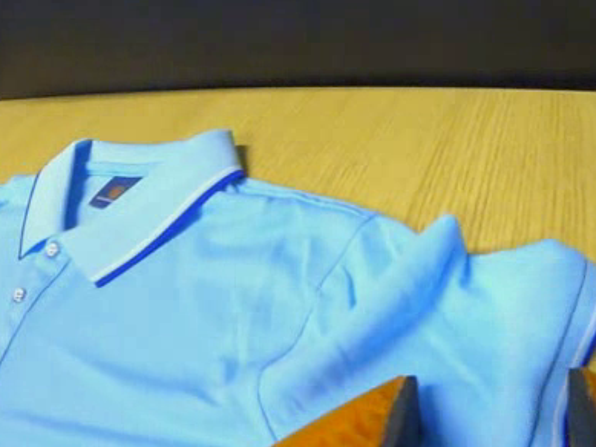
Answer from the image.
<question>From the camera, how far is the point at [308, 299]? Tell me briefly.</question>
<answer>Its depth is about 8.0 in.</answer>
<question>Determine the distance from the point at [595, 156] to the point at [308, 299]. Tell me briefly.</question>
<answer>Estimated: 6.5 in.</answer>
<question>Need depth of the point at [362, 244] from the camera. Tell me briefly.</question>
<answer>Roughly 8.6 in.</answer>
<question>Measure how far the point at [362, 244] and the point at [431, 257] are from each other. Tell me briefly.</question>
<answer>I'd say 1.5 in.</answer>
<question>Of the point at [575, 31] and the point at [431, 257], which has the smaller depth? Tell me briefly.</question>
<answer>That's the point at [431, 257].</answer>
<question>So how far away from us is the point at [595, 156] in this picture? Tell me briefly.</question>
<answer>I'd say 8.5 in.</answer>
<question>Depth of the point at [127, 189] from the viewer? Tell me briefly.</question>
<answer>12.5 in.</answer>
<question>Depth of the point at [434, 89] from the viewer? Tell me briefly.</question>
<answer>Depth: 12.2 in.</answer>
